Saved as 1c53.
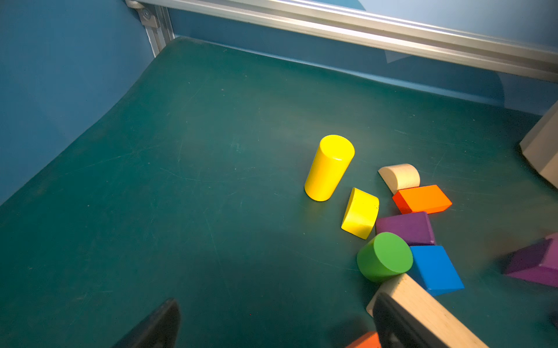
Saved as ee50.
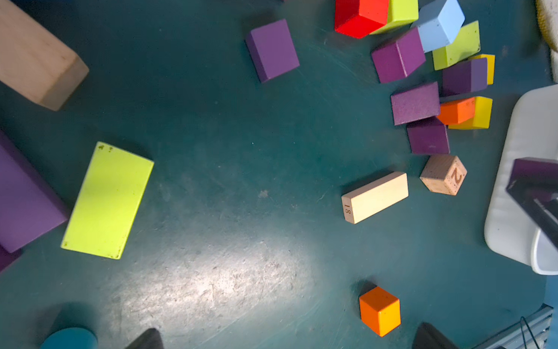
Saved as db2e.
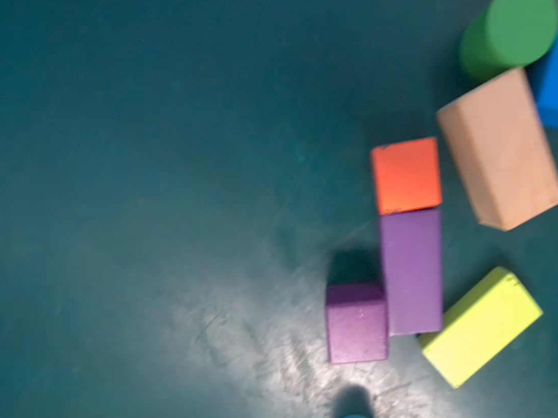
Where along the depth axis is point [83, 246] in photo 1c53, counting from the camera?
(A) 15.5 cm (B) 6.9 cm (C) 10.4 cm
(A) 15.5 cm
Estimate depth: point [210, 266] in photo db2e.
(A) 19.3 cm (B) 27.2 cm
(A) 19.3 cm
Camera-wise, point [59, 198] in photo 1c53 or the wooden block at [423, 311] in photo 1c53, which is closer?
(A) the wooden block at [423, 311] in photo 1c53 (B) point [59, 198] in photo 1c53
(A) the wooden block at [423, 311] in photo 1c53
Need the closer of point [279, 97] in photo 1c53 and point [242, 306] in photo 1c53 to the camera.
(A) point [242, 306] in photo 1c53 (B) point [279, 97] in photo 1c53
(A) point [242, 306] in photo 1c53
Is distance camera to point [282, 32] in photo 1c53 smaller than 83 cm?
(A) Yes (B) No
(A) Yes
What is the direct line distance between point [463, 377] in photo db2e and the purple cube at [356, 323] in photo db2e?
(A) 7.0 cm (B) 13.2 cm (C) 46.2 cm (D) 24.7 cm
(A) 7.0 cm
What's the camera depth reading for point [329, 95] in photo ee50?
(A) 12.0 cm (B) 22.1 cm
(B) 22.1 cm
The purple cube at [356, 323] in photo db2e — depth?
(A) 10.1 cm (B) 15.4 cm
(B) 15.4 cm
